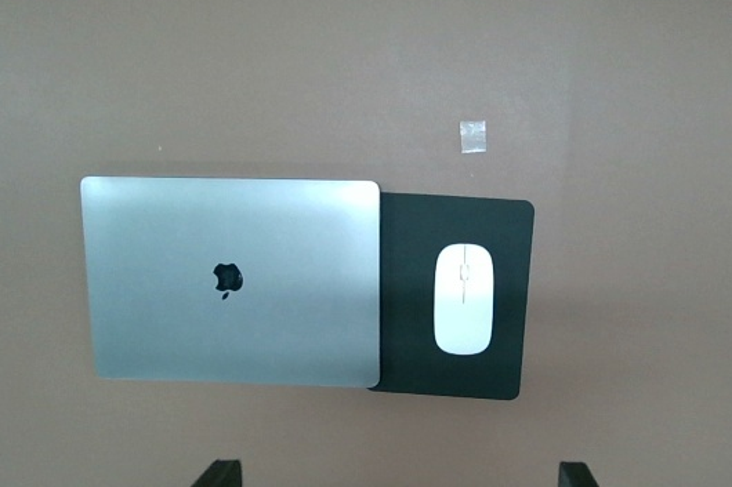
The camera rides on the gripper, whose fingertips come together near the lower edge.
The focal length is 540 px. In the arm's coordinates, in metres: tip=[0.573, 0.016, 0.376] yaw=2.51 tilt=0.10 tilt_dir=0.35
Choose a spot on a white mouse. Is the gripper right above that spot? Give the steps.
White mouse: at (463, 273)
Spot straight below the gripper: (445, 270)
Gap right in the image ≈ 0.017 m
Gap up in the image ≈ -0.003 m
Image right, in the arm's axes = (cos(yaw), sin(yaw)) = (cos(2.51), sin(2.51)) = (-0.807, 0.590)
Image up, in the arm's axes = (-sin(yaw), cos(yaw)) = (-0.590, -0.807)
Move = gap right × image right + gap up × image up = 0.017 × (-0.807, 0.590) + (-0.003) × (-0.590, -0.807) = (-0.012, 0.012) m
Target = tip + move = (0.573, 0.016) + (-0.012, 0.012) = (0.561, 0.028) m
Distance to move = √((-0.012)² + 0.012²) = 0.017 m
Lined up (within 0.02 m)? 0.017 < 0.02, so yes
